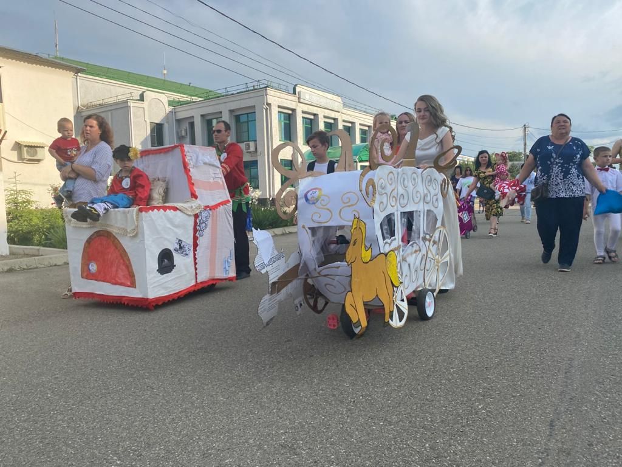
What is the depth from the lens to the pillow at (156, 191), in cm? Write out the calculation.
Edge pixels: (159, 178), (156, 205)
Actual size parallel to the image plane ≈ 31.5 cm
Size in the image = √((159 − 156)² + (205 − 178)²) = 27 px
Focal length ≈ 470 px
Distance from the camera = focal length × actual size / size in the image = 470 × 31.5 / 27 = 548.3 cm
